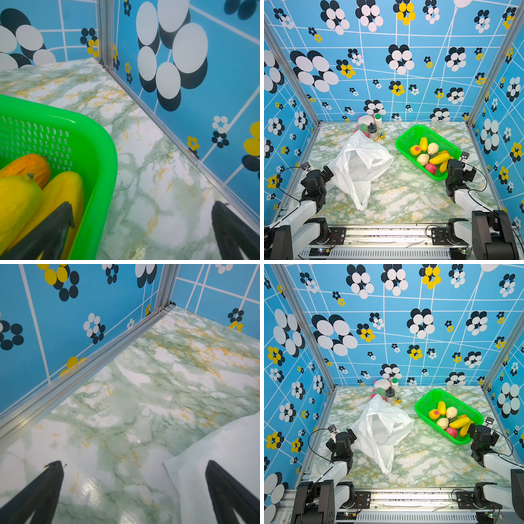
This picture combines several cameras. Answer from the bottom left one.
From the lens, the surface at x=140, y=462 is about 18.2 centimetres away.
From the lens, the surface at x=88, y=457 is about 17.9 centimetres away.
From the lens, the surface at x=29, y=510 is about 6.7 centimetres away.
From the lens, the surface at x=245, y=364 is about 31.4 centimetres away.
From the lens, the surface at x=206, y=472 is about 9.4 centimetres away.
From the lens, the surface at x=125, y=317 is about 37.2 centimetres away.
